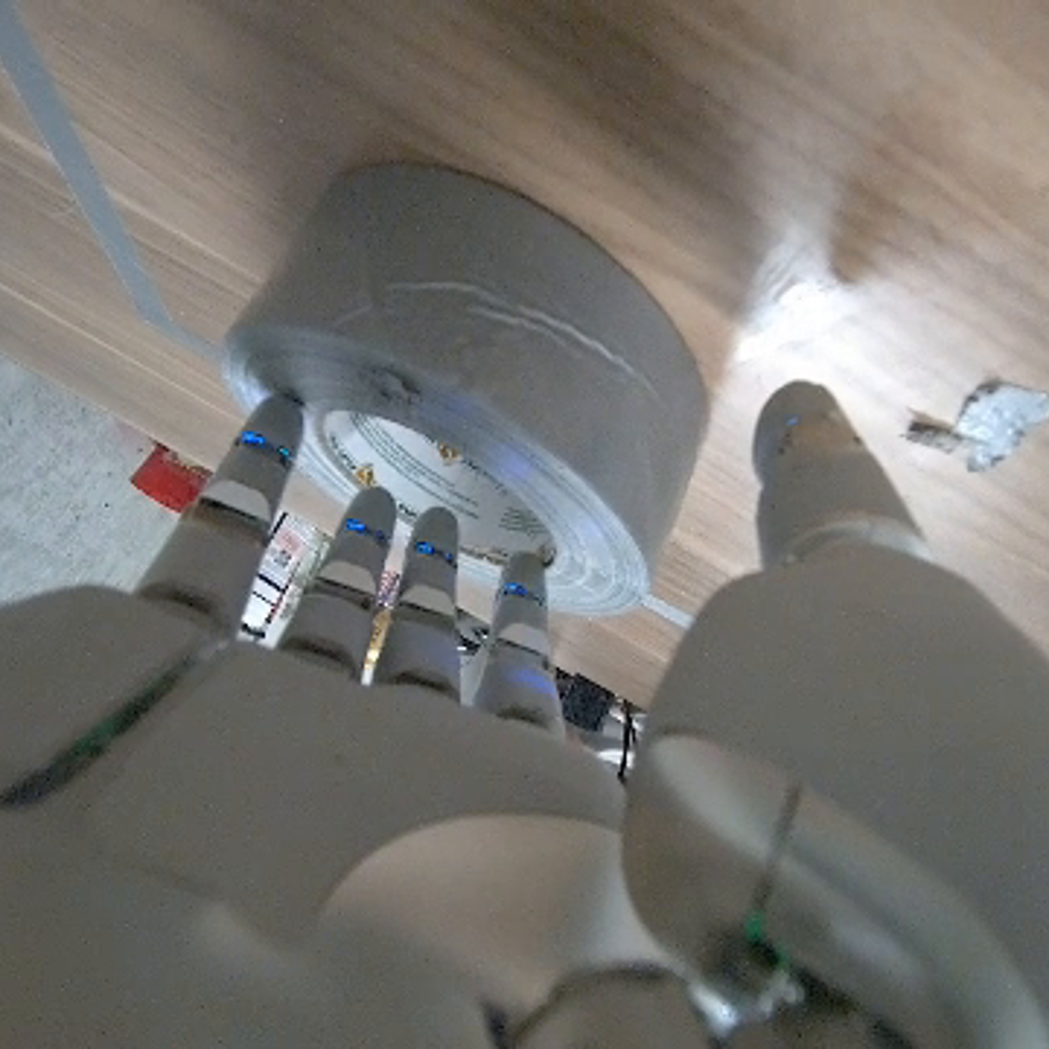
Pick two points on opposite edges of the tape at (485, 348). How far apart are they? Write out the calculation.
True span ≈ 11.4 cm
Edge pixels: (277, 270), (690, 479)
Apparent span = √((690 − 277)² + (479 − 270)²) = 463 px
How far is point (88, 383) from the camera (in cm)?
47.6
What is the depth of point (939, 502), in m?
0.18
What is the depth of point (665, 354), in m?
0.16
